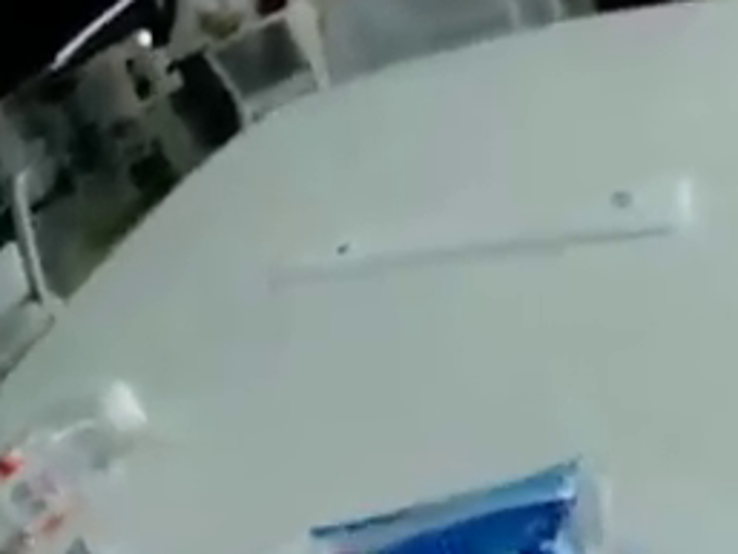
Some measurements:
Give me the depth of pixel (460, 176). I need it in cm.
48.6

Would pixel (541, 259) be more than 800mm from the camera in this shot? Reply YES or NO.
NO

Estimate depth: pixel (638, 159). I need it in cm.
39.2

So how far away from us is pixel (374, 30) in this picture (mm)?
1023

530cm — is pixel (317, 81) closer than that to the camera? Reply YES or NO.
YES

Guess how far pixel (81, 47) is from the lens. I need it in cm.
410.6

